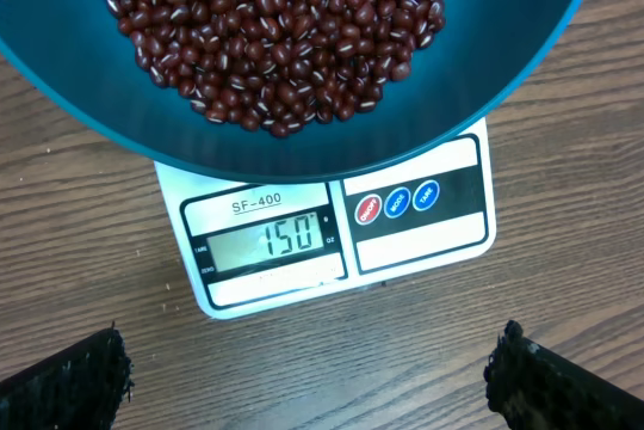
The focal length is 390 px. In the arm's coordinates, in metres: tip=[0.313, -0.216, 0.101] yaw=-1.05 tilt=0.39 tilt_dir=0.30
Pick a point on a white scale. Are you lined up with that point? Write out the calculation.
White scale: pixel (285, 244)
Spot straight below the gripper: (298, 270)
Error right in the image ~ -0.006 m
Error up in the image ~ 0.013 m
Image right, in the arm's axes = (cos(yaw), sin(yaw)) = (cos(-1.05), sin(-1.05)) = (0.498, -0.867)
Image up, in the arm's axes = (-sin(yaw), cos(yaw)) = (0.867, 0.498)
Move = error right * image right + error up * image up = -0.006 * (0.498, -0.867) + 0.013 * (0.867, 0.498) = (0.008, 0.012) m
Target = tip + move = (0.313, -0.216) + (0.008, 0.012) = (0.321, -0.204) m
Length of the move = sqrt(0.008**2 + 0.012**2) = 0.014 m
Lined up (within 0.02 m)? 0.014 < 0.02, so yes
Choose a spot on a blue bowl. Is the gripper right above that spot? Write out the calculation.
Blue bowl: pixel (57, 37)
Spot straight below the gripper: (298, 270)
Error right in the image ~ -0.071 m
Error up in the image ~ 0.082 m
Image right, in the arm's axes = (cos(yaw), sin(yaw)) = (cos(-1.05), sin(-1.05)) = (0.498, -0.867)
Image up, in the arm's axes = (-sin(yaw), cos(yaw)) = (0.867, 0.498)
Move = error right * image right + error up * image up = -0.071 * (0.498, -0.867) + 0.082 * (0.867, 0.498) = (0.036, 0.102) m
Target = tip + move = (0.313, -0.216) + (0.036, 0.102) = (0.349, -0.114) m
Length of the move = sqrt(0.036**2 + 0.102**2) = 0.108 m
Lined up (within 0.02 m)? 0.108 >= 0.02, so no
